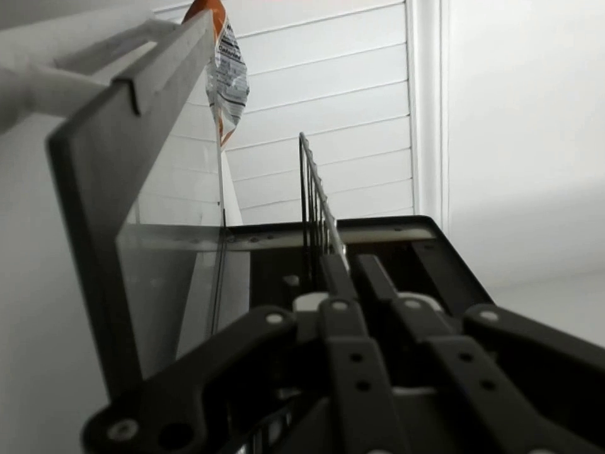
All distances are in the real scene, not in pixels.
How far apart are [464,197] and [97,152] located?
119.6 cm

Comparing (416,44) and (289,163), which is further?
(289,163)

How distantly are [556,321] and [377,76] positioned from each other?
76.6cm

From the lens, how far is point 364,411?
0.080 meters

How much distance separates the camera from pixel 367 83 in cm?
107.7

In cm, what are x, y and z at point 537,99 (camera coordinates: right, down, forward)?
(53.4, -29.0, 110.5)

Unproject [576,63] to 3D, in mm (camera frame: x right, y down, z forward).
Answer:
(602, -362, 1077)

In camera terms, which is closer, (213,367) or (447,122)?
(213,367)

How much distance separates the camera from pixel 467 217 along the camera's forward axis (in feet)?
4.031

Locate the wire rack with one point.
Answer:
(324,200)

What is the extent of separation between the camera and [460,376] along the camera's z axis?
0.093 meters

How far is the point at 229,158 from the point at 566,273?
974mm

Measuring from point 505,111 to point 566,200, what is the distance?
30.4 centimetres

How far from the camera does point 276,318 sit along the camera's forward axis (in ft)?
0.389

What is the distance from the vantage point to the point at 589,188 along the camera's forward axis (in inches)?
47.96

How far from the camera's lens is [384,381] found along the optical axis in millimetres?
91

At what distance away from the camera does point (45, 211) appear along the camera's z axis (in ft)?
0.541

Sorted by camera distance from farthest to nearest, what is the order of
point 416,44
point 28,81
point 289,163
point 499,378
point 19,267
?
point 289,163 → point 416,44 → point 19,267 → point 28,81 → point 499,378
